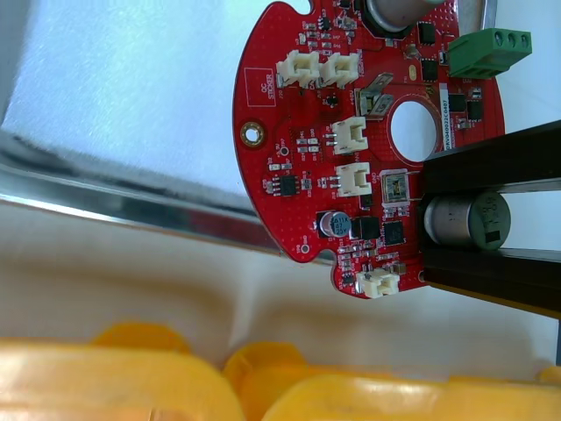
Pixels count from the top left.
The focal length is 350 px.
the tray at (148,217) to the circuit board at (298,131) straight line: 7 centimetres.
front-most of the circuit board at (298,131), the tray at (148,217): The circuit board.
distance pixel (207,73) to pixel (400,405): 17 centimetres.
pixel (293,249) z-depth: 9 centimetres.
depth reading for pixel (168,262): 16 centimetres.
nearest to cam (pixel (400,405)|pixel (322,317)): Pixel (400,405).
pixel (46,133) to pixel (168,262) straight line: 8 centimetres.
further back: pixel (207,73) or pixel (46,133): Pixel (207,73).
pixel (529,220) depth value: 27 centimetres.
